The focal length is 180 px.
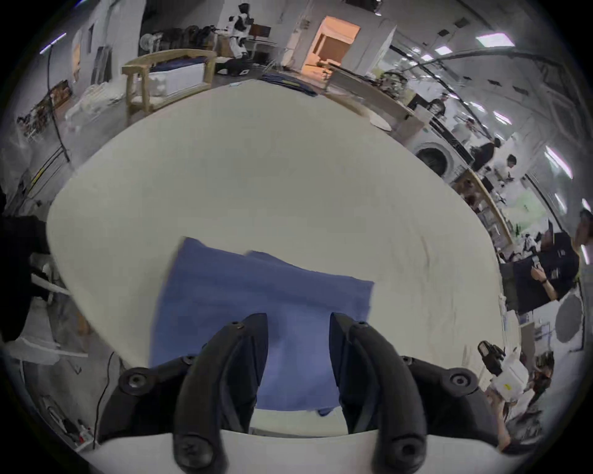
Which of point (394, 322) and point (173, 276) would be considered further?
point (394, 322)

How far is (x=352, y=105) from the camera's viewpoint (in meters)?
1.359

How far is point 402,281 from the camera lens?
293 millimetres

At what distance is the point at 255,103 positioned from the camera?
1.387 ft

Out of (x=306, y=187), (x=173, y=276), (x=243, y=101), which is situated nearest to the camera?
(x=173, y=276)

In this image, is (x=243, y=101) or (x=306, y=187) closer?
(x=306, y=187)

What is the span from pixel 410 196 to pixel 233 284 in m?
0.550

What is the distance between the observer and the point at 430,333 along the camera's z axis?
26.4cm

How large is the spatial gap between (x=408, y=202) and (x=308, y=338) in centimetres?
45.8

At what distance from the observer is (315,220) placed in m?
0.282

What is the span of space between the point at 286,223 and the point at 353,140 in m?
0.440

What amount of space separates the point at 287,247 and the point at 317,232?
0.058 meters

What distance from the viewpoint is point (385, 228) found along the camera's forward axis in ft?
1.123

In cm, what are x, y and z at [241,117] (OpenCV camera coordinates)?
(-13.9, -30.2, 36.0)

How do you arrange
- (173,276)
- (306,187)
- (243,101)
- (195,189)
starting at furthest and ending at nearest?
(243,101) > (306,187) > (195,189) > (173,276)

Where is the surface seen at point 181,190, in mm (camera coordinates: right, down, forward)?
(-174, -71, 222)

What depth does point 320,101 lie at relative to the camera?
0.640 meters

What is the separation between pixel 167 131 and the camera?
0.866 feet

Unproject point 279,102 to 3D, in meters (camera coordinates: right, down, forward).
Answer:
(-0.058, -0.456, 0.479)

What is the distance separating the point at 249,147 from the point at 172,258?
0.823ft

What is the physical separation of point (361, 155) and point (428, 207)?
11.86 inches

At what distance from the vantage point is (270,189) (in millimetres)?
278
